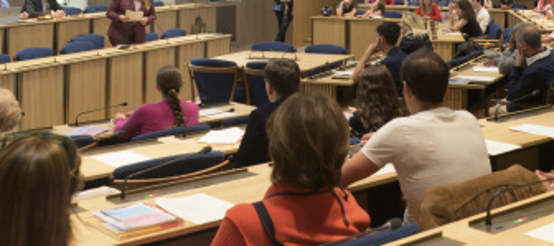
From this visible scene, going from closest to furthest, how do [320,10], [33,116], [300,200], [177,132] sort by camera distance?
[300,200] < [177,132] < [33,116] < [320,10]

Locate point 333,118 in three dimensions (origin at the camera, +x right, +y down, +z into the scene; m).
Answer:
(0.18, -0.02, 2.97)

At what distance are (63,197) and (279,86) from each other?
3467 mm

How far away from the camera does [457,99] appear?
8.47 metres

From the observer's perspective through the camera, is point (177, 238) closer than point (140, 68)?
Yes

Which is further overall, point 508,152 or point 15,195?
point 508,152

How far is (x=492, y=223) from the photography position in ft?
10.1

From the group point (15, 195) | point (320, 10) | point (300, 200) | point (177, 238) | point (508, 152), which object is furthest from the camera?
point (320, 10)

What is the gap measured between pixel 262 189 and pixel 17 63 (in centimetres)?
580

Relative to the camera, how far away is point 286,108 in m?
2.96

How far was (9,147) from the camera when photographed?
2.31 metres

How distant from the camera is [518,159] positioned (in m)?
5.40

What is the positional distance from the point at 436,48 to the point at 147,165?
27.8 feet

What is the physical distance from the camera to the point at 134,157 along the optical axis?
5057mm

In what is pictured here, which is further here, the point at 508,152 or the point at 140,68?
the point at 140,68

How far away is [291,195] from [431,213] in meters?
0.61

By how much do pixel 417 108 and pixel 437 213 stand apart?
1078 millimetres

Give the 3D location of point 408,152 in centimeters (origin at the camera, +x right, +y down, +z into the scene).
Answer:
(54, 12, 385)

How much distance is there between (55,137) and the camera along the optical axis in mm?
2415

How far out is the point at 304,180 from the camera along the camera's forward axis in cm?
291

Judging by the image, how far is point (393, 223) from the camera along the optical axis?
9.64 ft

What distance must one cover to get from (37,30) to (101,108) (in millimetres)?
2903

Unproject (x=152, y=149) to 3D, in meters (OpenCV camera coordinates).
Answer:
(-0.68, 0.15, 5.28)
